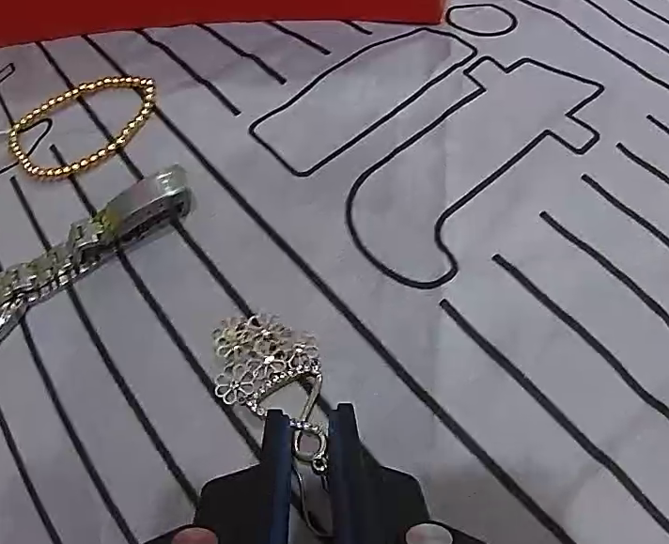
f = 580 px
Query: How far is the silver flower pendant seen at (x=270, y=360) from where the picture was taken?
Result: I'd estimate 140 mm.
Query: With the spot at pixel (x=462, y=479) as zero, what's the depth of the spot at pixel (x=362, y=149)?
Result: Roughly 50 mm farther from the camera.
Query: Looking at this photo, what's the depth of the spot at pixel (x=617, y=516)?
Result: Roughly 107 mm from the viewpoint.
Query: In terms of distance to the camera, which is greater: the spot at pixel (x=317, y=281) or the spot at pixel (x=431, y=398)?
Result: The spot at pixel (x=317, y=281) lies farther out.
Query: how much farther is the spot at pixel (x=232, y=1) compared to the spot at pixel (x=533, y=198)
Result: 51 mm farther.
